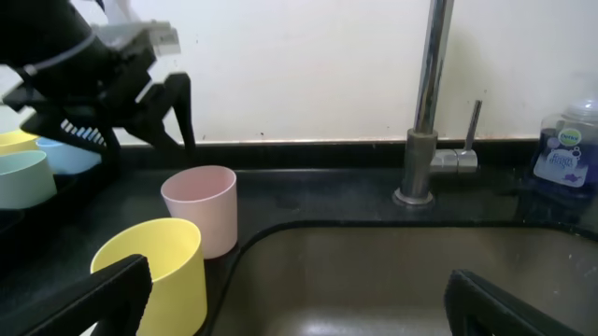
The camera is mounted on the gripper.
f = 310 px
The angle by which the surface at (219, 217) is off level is 85°.
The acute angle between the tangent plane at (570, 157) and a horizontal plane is 83°.
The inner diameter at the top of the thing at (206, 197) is 7 centimeters.
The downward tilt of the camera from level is 28°.
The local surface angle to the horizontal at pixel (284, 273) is 80°.
